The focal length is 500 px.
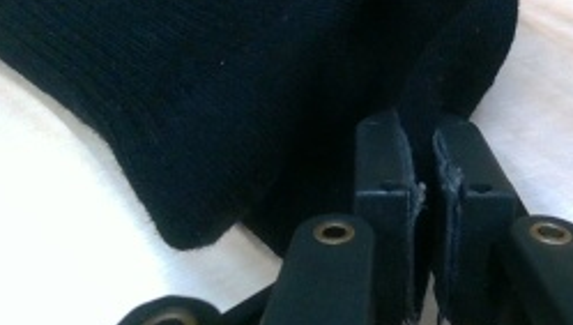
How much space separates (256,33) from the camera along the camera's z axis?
0.331 ft

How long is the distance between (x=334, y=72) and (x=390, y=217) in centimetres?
3.6

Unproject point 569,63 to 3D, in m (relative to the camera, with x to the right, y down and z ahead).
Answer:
(0.070, -0.025, 0.114)

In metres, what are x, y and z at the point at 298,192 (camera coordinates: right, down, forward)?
(0.003, 0.006, 0.096)

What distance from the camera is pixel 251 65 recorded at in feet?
0.320

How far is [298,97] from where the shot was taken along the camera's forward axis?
0.095 meters

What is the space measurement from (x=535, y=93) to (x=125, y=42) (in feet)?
0.305

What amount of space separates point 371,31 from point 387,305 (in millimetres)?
55

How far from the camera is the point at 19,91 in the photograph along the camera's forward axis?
0.427 feet

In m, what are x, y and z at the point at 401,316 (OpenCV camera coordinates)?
(0.018, 0.024, 0.078)

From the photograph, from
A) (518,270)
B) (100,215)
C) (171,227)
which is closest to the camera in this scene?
(518,270)

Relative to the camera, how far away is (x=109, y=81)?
0.104 meters

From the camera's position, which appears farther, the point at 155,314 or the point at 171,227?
the point at 171,227

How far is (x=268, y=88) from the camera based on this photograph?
0.094m

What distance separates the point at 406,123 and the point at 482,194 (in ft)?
0.085

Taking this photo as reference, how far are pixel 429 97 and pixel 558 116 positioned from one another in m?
0.042

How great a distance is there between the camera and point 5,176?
0.413 ft

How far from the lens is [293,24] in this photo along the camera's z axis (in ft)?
0.318

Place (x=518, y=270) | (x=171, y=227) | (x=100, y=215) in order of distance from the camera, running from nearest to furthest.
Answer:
(x=518, y=270)
(x=171, y=227)
(x=100, y=215)

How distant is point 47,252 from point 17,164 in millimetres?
23

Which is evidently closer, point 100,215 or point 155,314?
point 155,314

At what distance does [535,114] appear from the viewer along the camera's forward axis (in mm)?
112
